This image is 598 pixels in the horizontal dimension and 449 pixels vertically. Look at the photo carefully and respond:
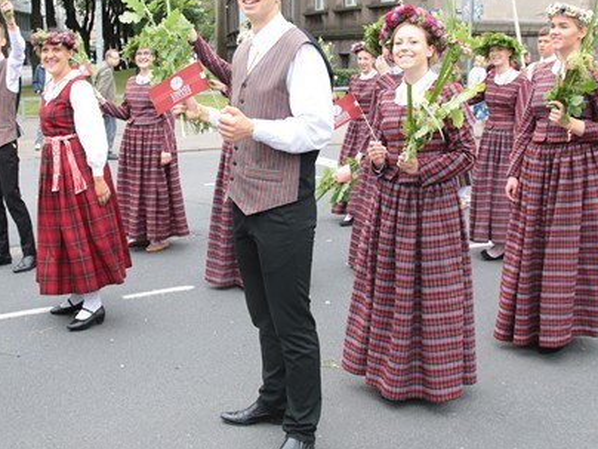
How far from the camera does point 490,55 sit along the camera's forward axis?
7.61 metres

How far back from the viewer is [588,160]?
16.9 ft

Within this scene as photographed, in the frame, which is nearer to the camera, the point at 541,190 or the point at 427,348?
the point at 427,348

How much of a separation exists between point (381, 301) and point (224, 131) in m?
1.58

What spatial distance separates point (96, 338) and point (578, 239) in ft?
10.3

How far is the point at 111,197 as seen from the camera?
19.3 ft

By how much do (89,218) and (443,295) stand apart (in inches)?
102

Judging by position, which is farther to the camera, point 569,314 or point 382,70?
point 382,70

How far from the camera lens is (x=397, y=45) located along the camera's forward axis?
4.29 meters

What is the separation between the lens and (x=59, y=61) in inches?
220

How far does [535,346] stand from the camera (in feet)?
17.4

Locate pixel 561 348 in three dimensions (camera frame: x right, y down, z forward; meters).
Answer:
(1.64, 0.77, 5.30)

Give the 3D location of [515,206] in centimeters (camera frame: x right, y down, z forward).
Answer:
(140, -12, 541)

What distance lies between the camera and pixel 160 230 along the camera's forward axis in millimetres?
7953

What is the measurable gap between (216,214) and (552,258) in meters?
2.70

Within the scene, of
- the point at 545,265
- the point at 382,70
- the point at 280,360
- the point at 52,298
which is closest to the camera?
the point at 280,360

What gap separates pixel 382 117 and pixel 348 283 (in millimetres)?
2586

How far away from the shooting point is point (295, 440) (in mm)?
3784

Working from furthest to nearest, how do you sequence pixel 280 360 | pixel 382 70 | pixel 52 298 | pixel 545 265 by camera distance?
pixel 382 70 → pixel 52 298 → pixel 545 265 → pixel 280 360

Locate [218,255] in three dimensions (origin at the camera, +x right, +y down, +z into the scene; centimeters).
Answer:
(-65, 25, 666)

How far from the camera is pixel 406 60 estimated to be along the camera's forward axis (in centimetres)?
426

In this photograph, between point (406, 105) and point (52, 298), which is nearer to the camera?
point (406, 105)

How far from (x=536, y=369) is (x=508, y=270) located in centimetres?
63
